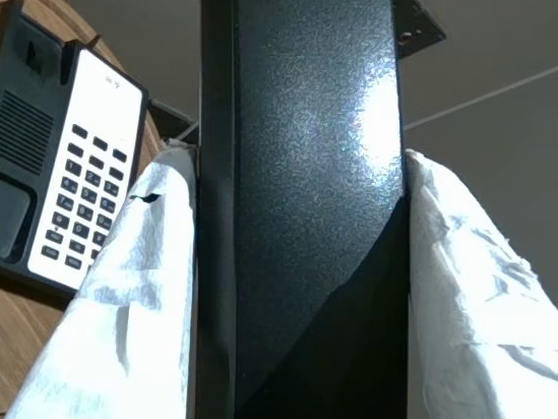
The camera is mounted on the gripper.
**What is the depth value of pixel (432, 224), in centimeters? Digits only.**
10

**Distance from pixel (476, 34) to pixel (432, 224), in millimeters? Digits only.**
903

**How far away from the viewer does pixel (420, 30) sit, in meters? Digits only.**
0.89

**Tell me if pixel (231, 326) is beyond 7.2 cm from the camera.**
Yes.

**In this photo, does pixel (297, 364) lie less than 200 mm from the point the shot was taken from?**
Yes.

